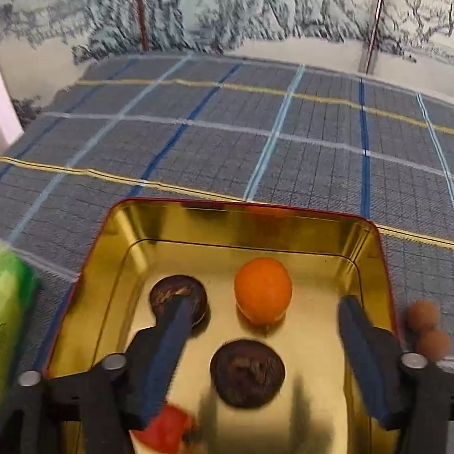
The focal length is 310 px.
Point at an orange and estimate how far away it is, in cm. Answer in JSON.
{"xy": [262, 290], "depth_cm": 17.3}
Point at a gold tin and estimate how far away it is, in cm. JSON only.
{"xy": [217, 220], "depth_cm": 20.4}
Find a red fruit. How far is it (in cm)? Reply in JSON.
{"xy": [167, 423], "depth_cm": 12.2}
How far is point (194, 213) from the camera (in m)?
0.199
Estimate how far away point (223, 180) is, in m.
0.276
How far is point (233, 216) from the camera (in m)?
0.200
